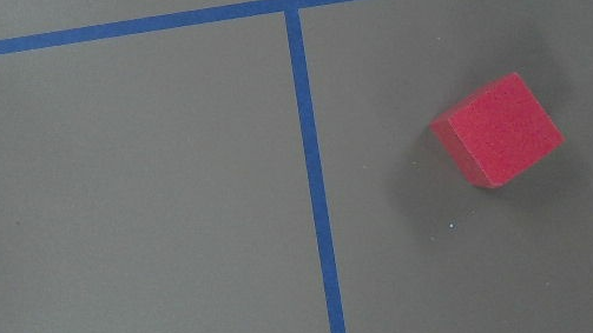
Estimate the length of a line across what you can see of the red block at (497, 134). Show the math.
Physical size ~ 5.1 cm
Endpoints: (471, 96), (523, 170)
Size in the image = sqrt((523 - 471)**2 + (170 - 96)**2) = 90 px
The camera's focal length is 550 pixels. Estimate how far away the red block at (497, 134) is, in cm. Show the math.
Depth = focal length * physical size / size in the image = 550 * 5.1 / 90 = 31.2 cm
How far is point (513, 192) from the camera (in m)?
0.363
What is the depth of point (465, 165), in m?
0.343
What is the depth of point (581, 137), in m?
0.362
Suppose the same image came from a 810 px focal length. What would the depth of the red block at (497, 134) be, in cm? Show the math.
Depth = focal length * physical size / size in the image = 810 * 5.1 / 90 = 45.9 cm
